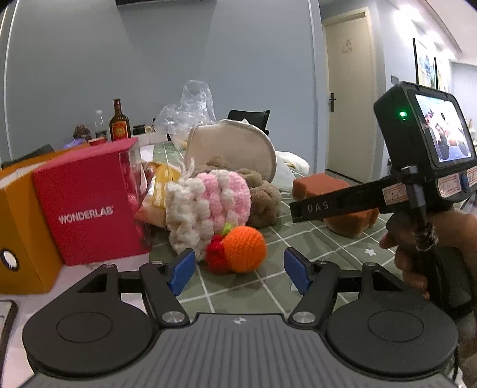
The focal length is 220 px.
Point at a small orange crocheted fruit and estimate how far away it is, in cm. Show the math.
Pixel: (244, 245)
Endpoints: (238, 226), (251, 271)
Apparent span = sqrt((251 - 238)^2 + (271 - 226)^2) = 47 px
Actual span ≈ 4.1 cm
Distance = focal length * actual span / apparent span = 220 * 4.1 / 47 = 19.2 cm
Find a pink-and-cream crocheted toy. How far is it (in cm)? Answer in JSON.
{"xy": [202, 202], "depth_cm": 20.3}
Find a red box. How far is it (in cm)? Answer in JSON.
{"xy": [88, 190], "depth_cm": 18.0}
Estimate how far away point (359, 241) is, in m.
0.22
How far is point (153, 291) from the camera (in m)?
0.07
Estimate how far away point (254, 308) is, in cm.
15.9
